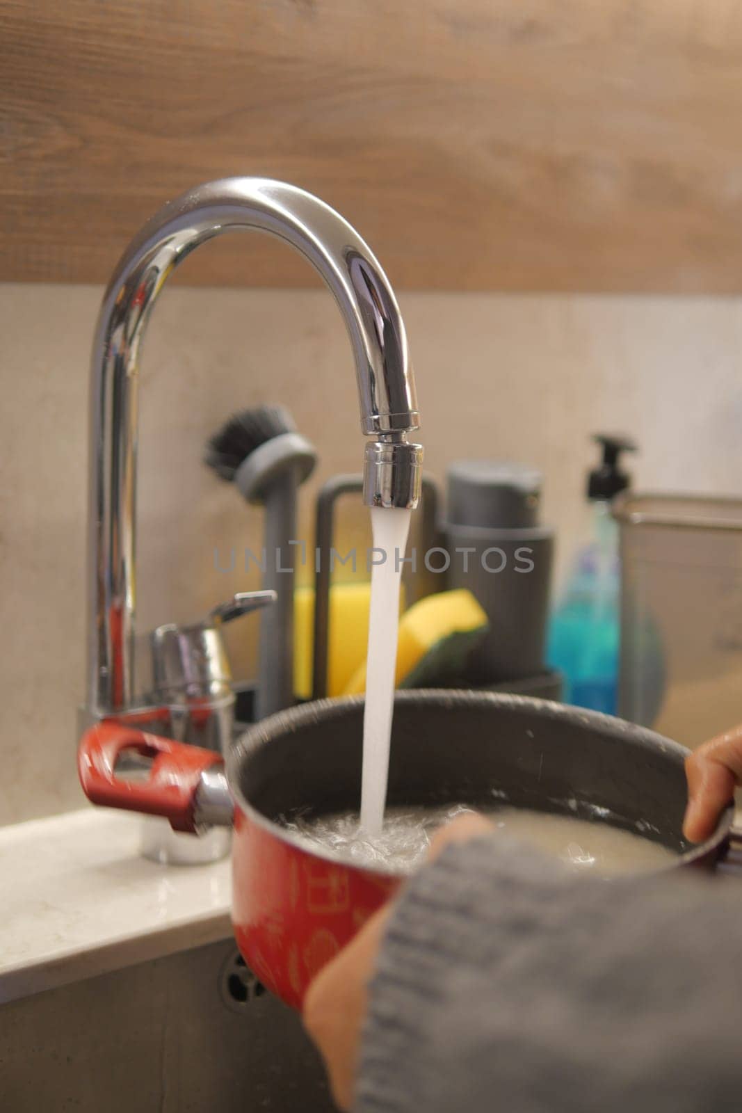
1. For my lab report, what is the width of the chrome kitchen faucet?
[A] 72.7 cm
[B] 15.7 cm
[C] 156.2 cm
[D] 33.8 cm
B
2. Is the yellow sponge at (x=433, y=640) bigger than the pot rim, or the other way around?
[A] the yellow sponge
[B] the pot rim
B
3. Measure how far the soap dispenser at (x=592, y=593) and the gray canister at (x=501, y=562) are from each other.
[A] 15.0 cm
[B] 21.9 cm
A
